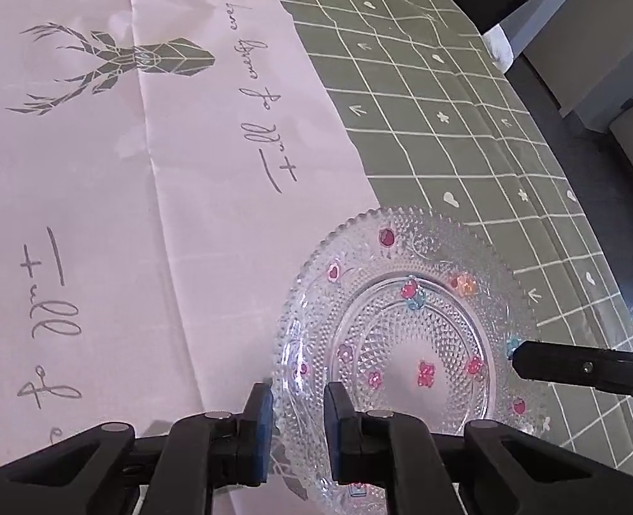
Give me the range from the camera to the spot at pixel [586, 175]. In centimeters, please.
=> It's 211.6 cm away.
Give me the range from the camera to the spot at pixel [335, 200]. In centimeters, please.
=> It's 33.2 cm away.
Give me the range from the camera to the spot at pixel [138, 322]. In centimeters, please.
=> It's 23.8 cm away.
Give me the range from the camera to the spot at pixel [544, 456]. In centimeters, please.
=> It's 8.0 cm away.
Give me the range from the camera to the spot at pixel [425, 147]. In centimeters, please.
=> It's 40.7 cm away.
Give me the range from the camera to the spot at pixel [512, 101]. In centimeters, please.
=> It's 52.3 cm away.
